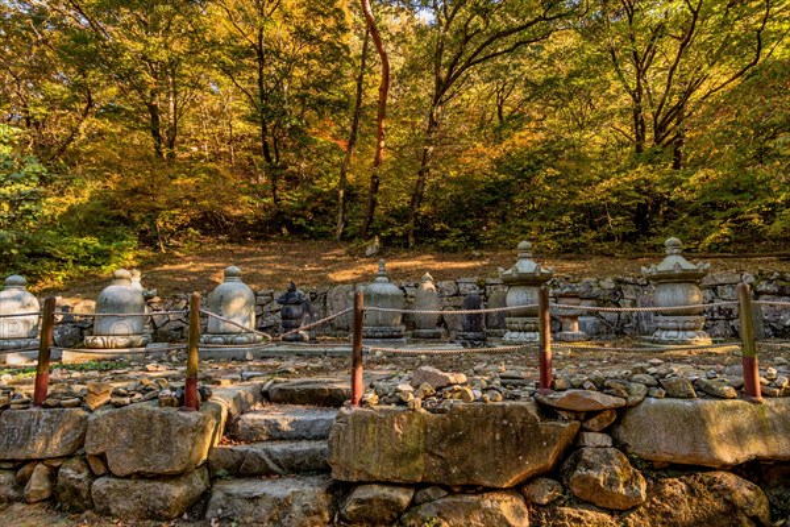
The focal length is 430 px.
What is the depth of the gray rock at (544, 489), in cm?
346.5
